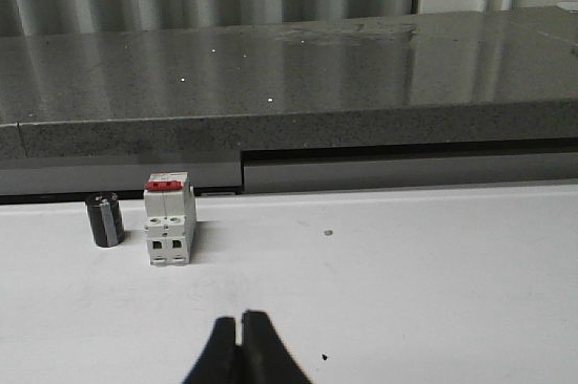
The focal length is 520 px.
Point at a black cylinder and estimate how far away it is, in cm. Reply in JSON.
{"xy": [102, 205], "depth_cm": 47.9}
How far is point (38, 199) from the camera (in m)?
0.60
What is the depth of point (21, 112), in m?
0.58
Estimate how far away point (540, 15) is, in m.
0.95
